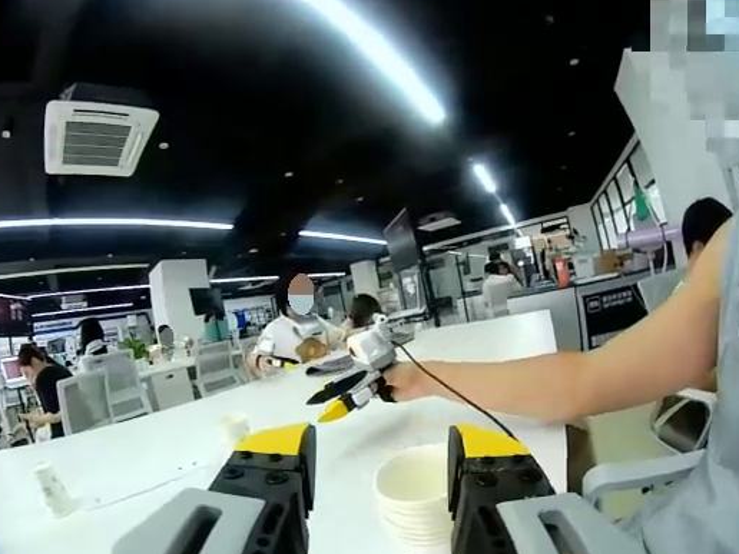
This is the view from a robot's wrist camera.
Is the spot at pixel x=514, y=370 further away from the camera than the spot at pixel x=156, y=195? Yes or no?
no

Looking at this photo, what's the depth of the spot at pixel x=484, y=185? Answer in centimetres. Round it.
485

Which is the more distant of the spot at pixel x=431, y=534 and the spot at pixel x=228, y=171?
spot at pixel x=228, y=171

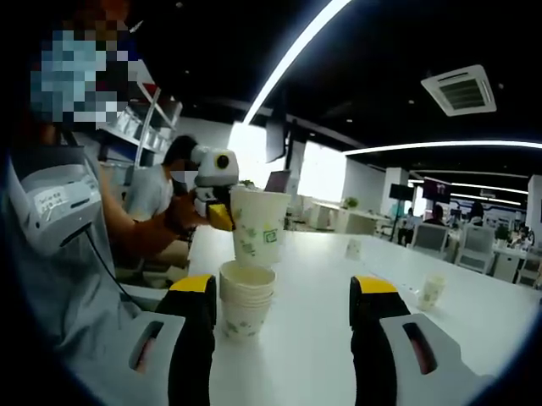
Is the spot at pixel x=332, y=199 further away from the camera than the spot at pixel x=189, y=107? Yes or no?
yes

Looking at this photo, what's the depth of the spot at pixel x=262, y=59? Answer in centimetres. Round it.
224

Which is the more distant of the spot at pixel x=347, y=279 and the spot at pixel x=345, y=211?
spot at pixel x=345, y=211

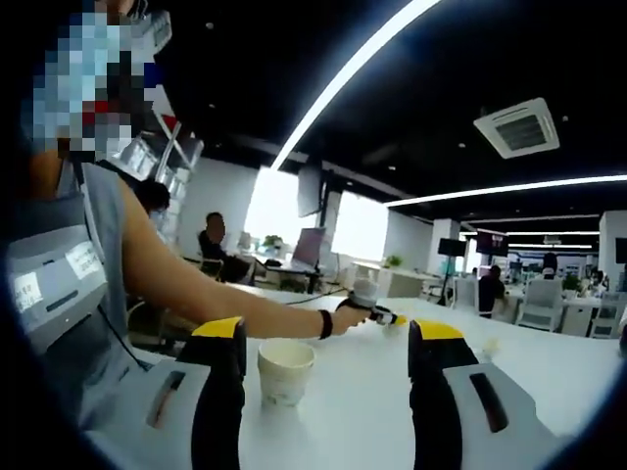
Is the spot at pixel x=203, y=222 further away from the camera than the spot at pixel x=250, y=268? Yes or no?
yes

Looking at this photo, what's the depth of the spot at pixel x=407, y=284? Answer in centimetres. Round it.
383

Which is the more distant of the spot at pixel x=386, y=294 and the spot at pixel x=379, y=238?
spot at pixel x=379, y=238

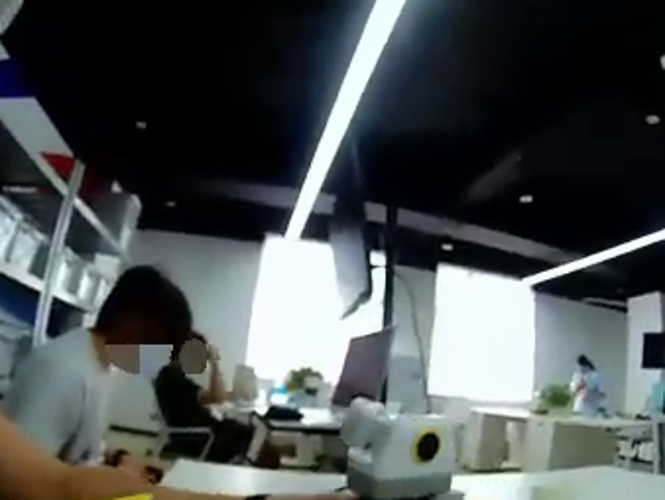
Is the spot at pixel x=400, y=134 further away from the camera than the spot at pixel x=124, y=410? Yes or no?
no

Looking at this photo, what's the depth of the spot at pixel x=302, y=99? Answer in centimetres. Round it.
292

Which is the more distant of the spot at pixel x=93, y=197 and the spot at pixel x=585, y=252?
spot at pixel x=585, y=252

